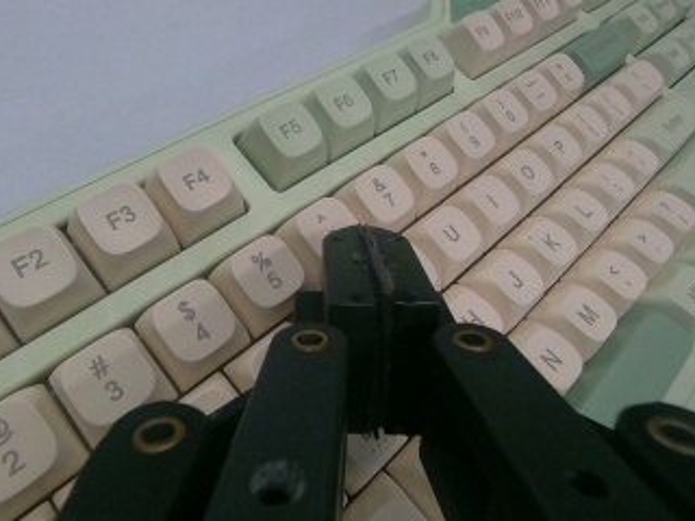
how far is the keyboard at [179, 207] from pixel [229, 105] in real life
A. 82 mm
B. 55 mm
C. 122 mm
A. 82 mm
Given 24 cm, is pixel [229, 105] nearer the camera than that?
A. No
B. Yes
B. Yes
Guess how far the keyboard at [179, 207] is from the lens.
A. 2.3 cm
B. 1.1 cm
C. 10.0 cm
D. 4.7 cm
C. 10.0 cm
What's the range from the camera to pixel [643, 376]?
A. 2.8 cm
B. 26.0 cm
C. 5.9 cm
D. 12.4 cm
D. 12.4 cm
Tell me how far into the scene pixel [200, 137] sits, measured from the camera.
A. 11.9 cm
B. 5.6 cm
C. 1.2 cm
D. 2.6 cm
A. 11.9 cm
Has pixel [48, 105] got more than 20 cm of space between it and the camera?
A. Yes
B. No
B. No
